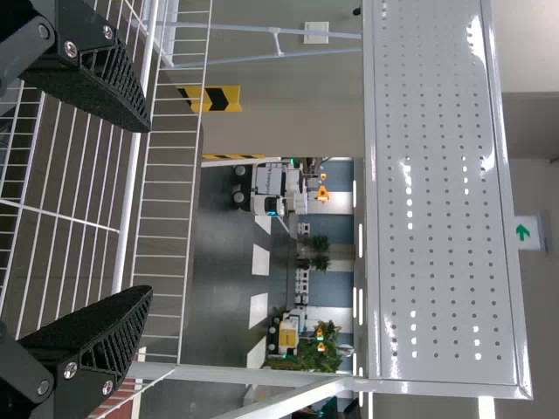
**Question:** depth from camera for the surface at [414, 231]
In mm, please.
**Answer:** 454 mm

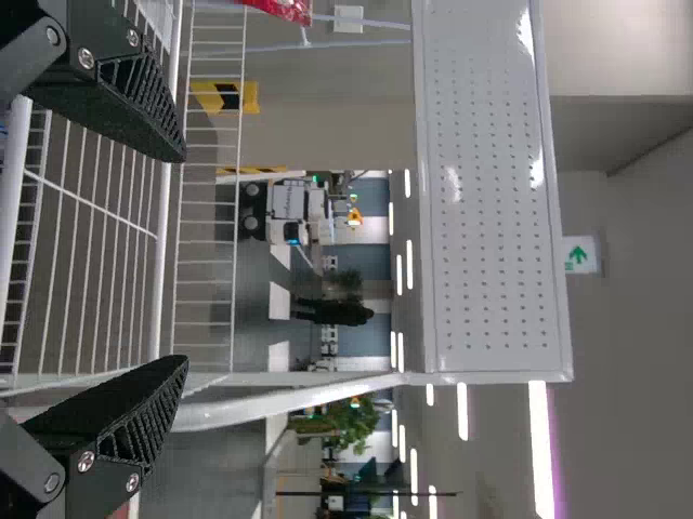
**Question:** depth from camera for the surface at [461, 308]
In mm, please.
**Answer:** 550 mm

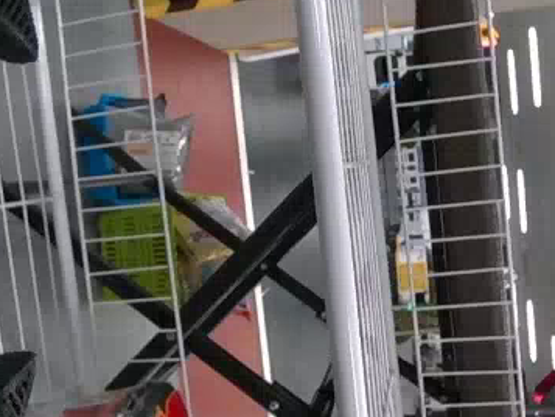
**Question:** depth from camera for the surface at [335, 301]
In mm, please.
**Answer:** 231 mm

